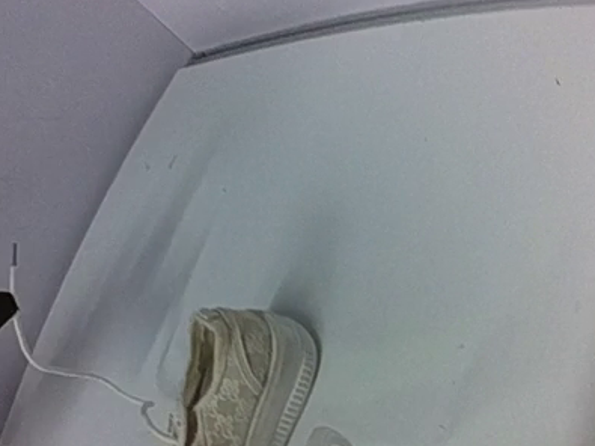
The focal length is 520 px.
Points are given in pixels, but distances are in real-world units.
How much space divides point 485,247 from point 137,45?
688 millimetres

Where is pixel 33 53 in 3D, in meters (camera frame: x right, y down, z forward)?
(-0.396, -0.257, 0.686)

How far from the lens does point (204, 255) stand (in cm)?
53.8

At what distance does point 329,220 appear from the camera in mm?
450

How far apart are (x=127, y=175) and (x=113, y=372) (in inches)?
12.82

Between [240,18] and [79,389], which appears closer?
[79,389]

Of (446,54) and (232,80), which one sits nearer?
(446,54)

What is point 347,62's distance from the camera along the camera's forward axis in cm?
55.4

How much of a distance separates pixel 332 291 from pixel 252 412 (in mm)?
119

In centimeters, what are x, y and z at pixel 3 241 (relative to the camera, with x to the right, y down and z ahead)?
(-43.2, 2.1, 68.3)

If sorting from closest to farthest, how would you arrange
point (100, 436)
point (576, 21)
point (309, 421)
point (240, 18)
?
point (309, 421)
point (576, 21)
point (100, 436)
point (240, 18)

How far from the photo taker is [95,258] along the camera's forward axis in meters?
0.69

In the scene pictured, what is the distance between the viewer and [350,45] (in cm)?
56.7

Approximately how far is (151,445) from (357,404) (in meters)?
0.23

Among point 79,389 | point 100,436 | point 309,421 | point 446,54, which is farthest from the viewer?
point 79,389

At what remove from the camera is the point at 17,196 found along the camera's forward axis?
2.277 ft

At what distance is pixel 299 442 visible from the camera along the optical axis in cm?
35.8

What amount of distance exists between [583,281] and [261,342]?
0.22m

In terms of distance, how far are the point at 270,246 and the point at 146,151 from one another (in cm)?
36.2

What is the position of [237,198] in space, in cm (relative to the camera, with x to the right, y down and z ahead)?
(-6.4, -2.7, 55.0)

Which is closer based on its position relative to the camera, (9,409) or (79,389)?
(79,389)

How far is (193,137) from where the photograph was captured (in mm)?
678

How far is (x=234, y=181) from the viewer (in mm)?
570
